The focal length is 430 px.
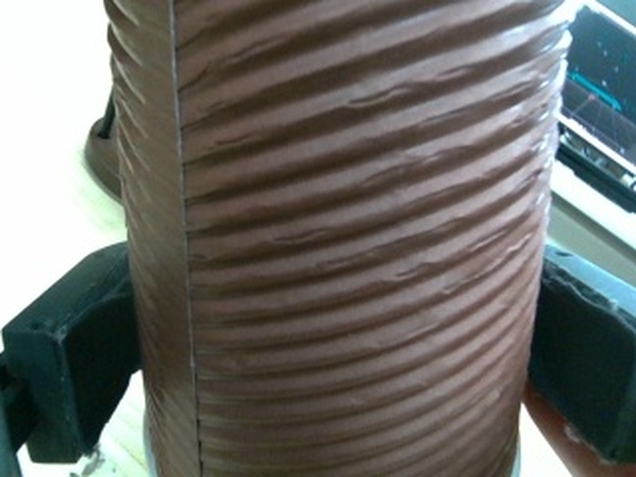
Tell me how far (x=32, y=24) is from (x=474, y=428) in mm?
436

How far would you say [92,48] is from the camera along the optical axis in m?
0.372

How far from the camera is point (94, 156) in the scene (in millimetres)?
241

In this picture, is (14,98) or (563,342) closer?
(563,342)

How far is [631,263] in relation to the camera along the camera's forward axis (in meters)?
1.397

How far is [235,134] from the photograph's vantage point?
46 millimetres

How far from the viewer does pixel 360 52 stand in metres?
0.044

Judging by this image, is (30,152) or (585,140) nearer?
(30,152)

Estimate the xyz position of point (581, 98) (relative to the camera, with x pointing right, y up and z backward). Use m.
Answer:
(0.952, 0.508, -1.623)

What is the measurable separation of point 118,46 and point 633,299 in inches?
3.34

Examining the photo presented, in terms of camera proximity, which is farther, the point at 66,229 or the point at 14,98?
the point at 14,98

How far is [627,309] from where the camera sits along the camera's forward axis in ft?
0.226

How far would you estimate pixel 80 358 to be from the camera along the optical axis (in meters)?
0.065

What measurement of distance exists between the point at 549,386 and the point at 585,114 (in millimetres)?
1873

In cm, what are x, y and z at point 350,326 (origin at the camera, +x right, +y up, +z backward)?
(0.4, -1.1, -5.4)

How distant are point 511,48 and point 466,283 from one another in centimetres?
2.8

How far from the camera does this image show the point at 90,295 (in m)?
0.068

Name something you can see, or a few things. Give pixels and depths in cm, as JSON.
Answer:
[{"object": "paper cup", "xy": [346, 229], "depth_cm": 5.0}]
